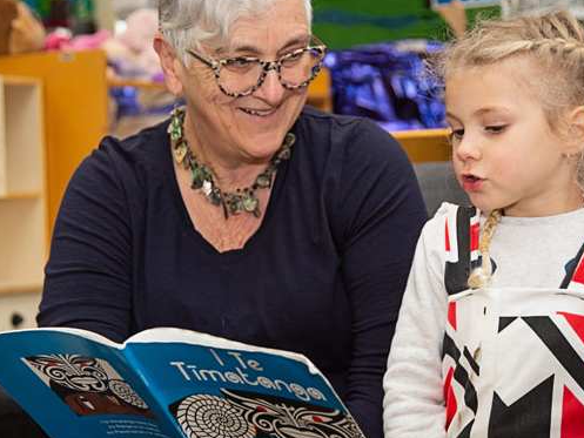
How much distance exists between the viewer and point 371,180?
1.30 meters

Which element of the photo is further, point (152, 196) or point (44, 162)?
point (44, 162)

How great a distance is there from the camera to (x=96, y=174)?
4.45 feet

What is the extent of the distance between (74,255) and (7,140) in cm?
226

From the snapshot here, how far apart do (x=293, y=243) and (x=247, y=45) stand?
27 cm

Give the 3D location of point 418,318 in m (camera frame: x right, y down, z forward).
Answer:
(0.15, 0.12, 1.13)

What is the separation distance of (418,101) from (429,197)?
2050 mm

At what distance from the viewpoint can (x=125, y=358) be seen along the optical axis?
3.00 feet

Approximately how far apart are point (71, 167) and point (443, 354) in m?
2.49

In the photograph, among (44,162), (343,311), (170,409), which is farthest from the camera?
(44,162)

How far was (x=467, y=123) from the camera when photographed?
1049 millimetres

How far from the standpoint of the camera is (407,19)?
3.84m

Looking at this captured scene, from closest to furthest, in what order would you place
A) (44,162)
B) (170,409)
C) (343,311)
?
(170,409)
(343,311)
(44,162)

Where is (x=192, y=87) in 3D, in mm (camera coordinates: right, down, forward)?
(-137, -181, 1329)

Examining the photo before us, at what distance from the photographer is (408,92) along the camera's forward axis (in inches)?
140

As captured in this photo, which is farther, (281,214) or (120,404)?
(281,214)

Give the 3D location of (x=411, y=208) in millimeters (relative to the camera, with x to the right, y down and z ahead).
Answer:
(161, -14, 1282)

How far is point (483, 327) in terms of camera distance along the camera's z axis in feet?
3.42

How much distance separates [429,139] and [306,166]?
51cm

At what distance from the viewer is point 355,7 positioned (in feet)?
12.8

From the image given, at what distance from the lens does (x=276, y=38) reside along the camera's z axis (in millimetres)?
1269

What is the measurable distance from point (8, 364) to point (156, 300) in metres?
0.28

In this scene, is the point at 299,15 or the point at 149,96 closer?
the point at 299,15
